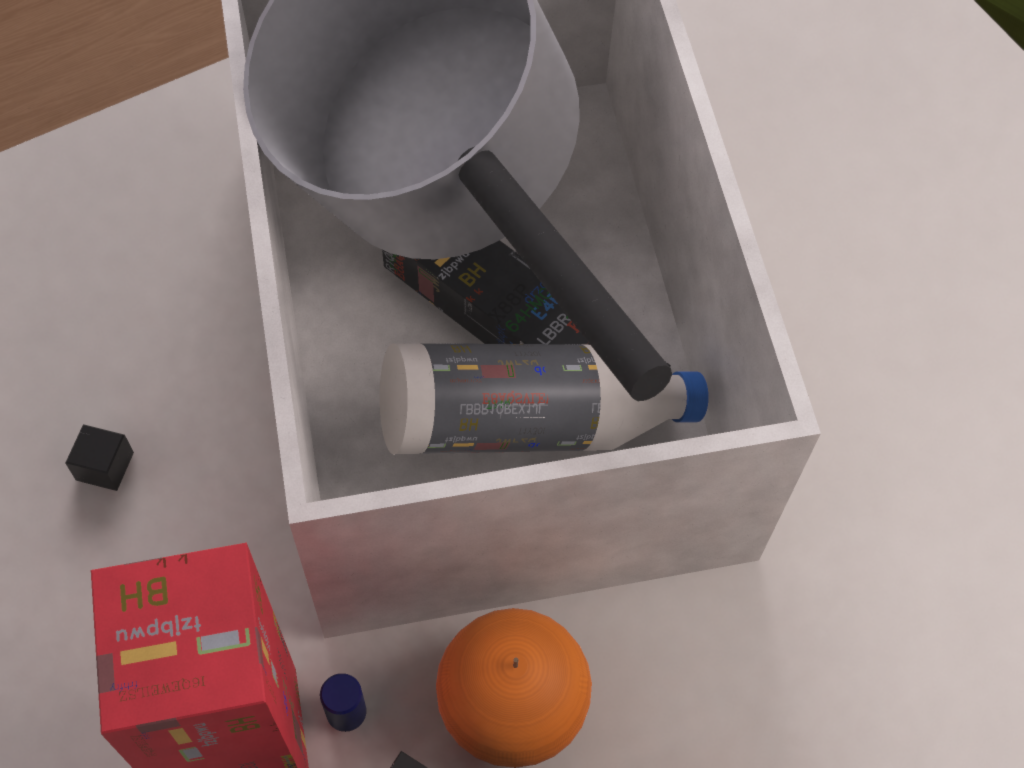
Is the distance from the camera to the cylinder at (x=343, y=702) greater than the distance to the box at (x=194, y=664)? Return a boolean. True
Tell me if the bottle at (x=518, y=399) is beyond 52 centimeters from the camera. Return a boolean. True
Is the point at (x=867, y=322) nearer the camera than the point at (x=315, y=714) is? Return a boolean. False
What's the camera's distance to the point at (x=557, y=707)? Answer in a sentence. It's about 72 centimeters away.
